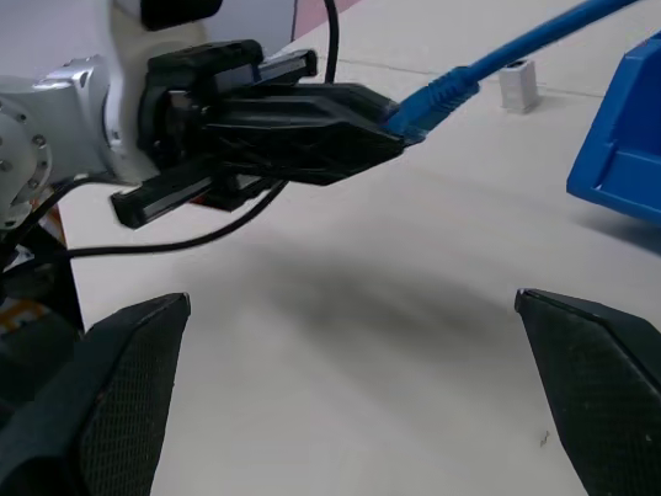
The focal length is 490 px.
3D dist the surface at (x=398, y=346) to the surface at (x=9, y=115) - 0.212 m
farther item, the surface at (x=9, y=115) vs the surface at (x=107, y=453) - The surface at (x=9, y=115)
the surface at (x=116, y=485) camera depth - 0.062 m
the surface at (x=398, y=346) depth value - 0.241 m
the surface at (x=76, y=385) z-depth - 0.061 m
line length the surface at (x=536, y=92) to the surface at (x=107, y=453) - 0.372 m
